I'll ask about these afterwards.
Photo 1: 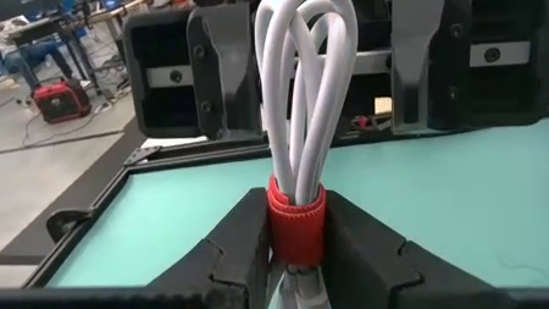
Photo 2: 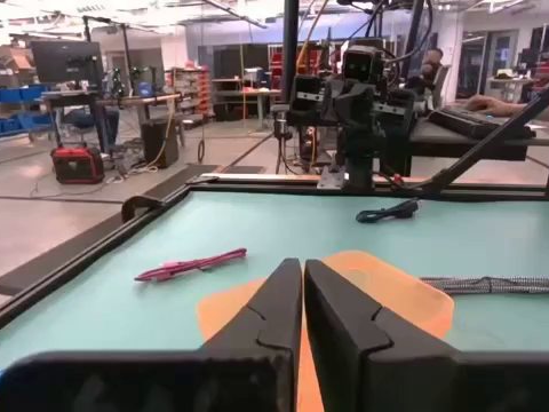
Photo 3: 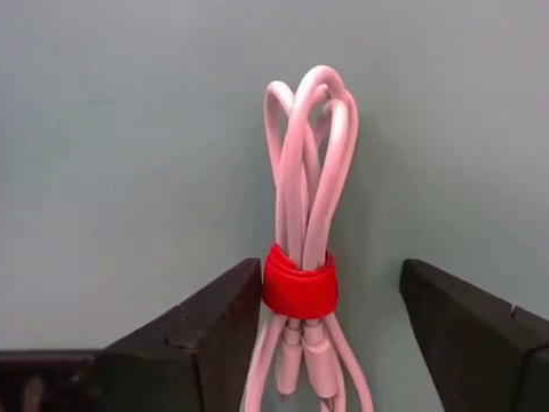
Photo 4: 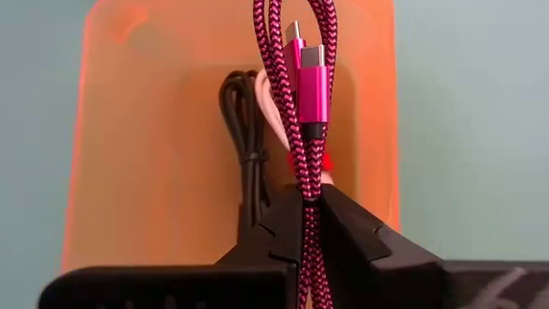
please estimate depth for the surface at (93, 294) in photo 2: The surface at (93, 294) in photo 2 has a depth from the camera of 0.497m.
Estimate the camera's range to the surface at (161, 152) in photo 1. Judging by eye, the surface at (161, 152) in photo 1 is 0.911m from the camera.
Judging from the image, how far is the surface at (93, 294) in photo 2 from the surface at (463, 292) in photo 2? The surface at (93, 294) in photo 2 and the surface at (463, 292) in photo 2 sit about 0.496m from each other.
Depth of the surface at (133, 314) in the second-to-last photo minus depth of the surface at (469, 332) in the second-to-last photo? Relative to the surface at (469, 332) in the second-to-last photo, the surface at (133, 314) in the second-to-last photo is further back by 0.056m.
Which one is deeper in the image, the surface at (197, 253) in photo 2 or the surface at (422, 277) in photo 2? As for the surface at (422, 277) in photo 2 and the surface at (197, 253) in photo 2, the farther away is the surface at (197, 253) in photo 2.
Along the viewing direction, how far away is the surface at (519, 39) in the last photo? From where the picture was taken, the surface at (519, 39) in the last photo is about 0.169m away.
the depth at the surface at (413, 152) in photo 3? Measured from the camera, the surface at (413, 152) in photo 3 is 0.104m away.
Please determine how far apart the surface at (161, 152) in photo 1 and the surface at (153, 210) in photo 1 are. Measured point to point, the surface at (161, 152) in photo 1 and the surface at (153, 210) in photo 1 are 0.225m apart.
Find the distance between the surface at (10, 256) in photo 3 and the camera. The z-distance from the camera to the surface at (10, 256) in photo 3 is 0.124m.
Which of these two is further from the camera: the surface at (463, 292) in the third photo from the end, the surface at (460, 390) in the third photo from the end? In terms of distance to the camera, between the surface at (463, 292) in the third photo from the end and the surface at (460, 390) in the third photo from the end the larger belongs to the surface at (463, 292) in the third photo from the end.
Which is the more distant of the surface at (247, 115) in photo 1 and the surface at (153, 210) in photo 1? Given the surface at (247, 115) in photo 1 and the surface at (153, 210) in photo 1, the farther one from the lens is the surface at (153, 210) in photo 1.
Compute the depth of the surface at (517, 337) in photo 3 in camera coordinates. The surface at (517, 337) in photo 3 lies at roughly 0.059m from the camera.
